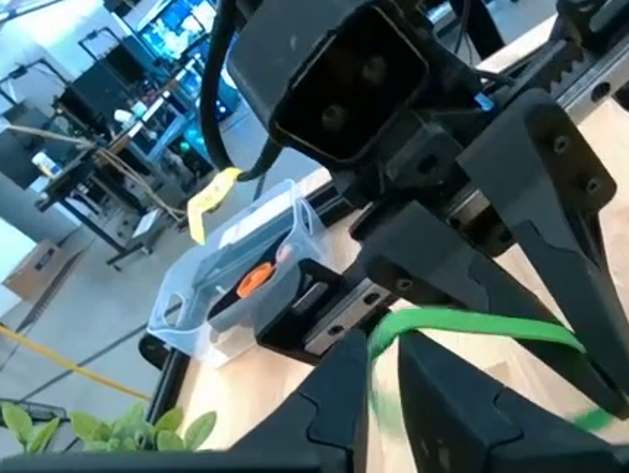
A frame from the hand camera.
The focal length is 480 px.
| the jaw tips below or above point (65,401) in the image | above |
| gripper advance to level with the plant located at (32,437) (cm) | 10.9 |
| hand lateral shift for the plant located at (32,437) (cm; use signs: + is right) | -17.4 |
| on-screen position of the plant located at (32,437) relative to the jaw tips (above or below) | below |
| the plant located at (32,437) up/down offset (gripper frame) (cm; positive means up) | -12.1 |
